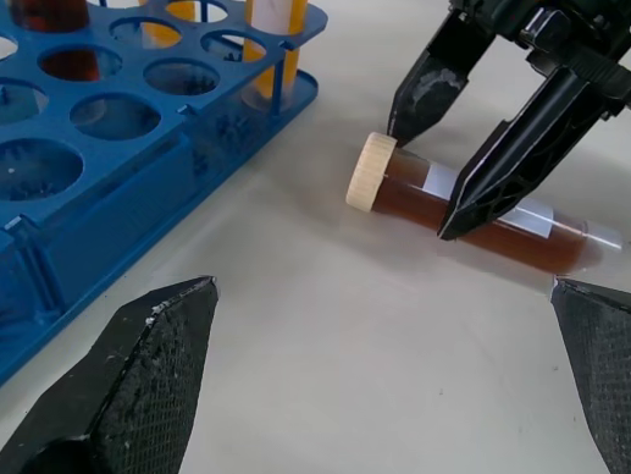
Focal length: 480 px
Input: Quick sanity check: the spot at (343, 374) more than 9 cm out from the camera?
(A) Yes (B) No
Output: (A)
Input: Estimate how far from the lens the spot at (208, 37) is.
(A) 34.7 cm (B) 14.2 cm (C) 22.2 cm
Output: (C)
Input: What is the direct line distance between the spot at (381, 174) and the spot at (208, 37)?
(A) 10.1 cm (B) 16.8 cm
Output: (A)
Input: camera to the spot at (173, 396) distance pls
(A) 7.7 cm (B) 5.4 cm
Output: (A)
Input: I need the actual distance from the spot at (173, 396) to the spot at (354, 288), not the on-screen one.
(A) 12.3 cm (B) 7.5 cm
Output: (A)
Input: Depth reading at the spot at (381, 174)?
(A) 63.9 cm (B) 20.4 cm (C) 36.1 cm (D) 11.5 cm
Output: (B)
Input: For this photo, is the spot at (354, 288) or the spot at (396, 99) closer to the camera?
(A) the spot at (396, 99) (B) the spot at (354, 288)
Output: (B)
